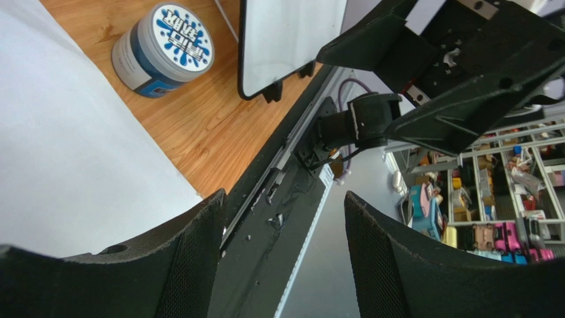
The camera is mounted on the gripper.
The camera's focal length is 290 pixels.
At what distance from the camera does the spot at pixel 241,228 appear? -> Somewhere near 355 mm.
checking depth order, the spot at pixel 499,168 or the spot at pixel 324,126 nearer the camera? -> Pretty sure it's the spot at pixel 324,126.
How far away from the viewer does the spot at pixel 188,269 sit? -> Roughly 92 mm from the viewpoint.
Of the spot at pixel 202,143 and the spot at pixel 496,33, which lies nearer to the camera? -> Should be the spot at pixel 496,33.
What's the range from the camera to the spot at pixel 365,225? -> Approximately 110 mm.
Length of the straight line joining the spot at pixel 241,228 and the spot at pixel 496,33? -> The distance is about 311 mm.
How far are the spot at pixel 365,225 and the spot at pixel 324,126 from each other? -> roughly 419 mm
